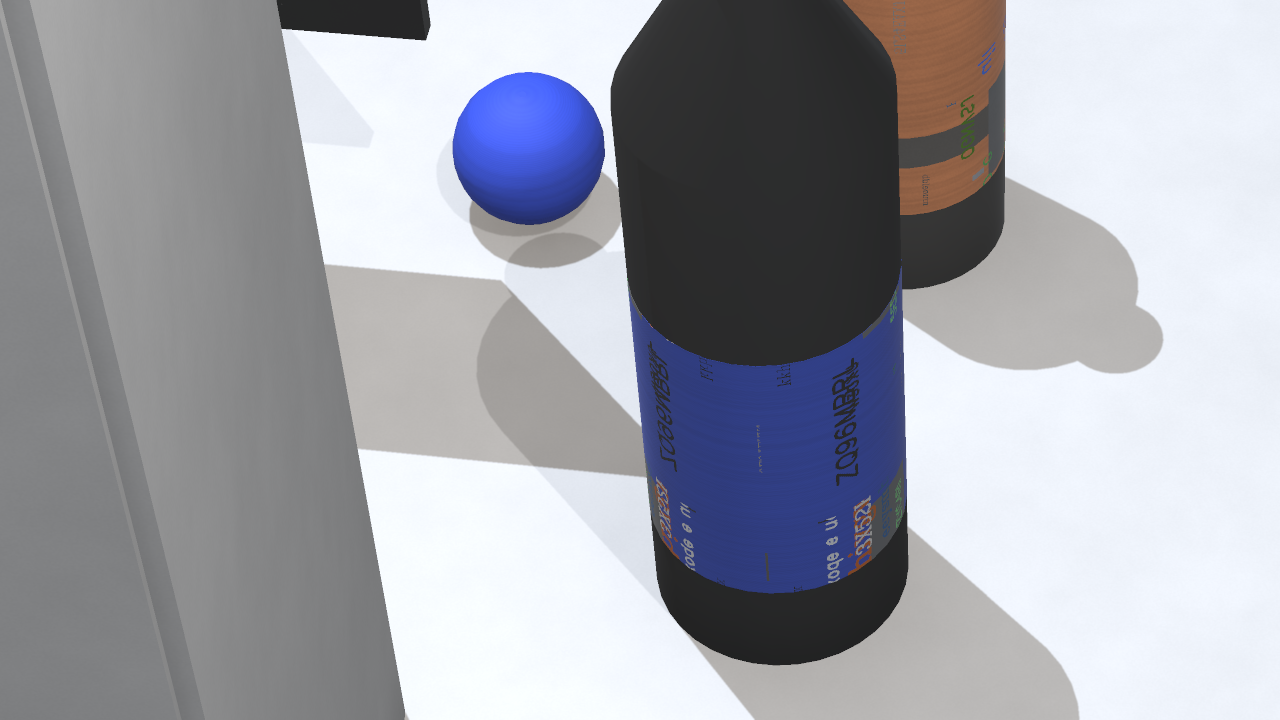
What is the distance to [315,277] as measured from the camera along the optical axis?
3.905 feet

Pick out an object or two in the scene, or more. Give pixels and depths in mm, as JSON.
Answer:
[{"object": "ball", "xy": [528, 148], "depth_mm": 1484}]

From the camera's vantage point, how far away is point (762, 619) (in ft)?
4.47

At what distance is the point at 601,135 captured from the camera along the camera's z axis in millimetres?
1506

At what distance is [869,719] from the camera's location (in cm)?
136.3

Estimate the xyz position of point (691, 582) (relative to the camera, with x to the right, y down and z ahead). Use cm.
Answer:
(1.7, 7.5, 136.6)

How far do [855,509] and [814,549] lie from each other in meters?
0.02

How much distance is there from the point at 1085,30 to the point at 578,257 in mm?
225

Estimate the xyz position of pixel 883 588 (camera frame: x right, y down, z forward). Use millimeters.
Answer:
(83, 78, 1376)

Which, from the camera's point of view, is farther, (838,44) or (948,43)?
(948,43)

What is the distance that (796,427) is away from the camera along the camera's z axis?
1.29 metres

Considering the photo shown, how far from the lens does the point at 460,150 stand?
4.916ft

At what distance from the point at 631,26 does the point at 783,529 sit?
33.1 cm

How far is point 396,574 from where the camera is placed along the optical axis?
1.42m

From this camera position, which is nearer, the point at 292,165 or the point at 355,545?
the point at 292,165

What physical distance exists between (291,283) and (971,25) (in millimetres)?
351

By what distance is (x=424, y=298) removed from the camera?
1.50 m

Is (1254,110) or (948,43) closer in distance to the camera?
(948,43)
